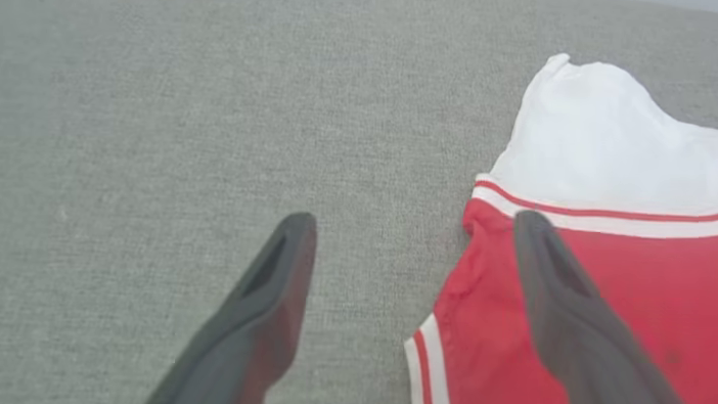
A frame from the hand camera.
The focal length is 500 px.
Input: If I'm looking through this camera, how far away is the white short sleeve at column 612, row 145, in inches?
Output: 10.3 in, roughly.
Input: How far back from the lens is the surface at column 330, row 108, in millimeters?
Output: 282 mm from the camera.
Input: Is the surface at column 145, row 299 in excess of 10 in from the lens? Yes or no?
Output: no
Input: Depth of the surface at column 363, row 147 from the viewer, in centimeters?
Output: The camera is 26.5 cm from the surface at column 363, row 147.
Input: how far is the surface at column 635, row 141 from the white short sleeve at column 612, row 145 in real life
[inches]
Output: Close to 0.6 in.
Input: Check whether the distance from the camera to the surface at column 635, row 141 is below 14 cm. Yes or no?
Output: no
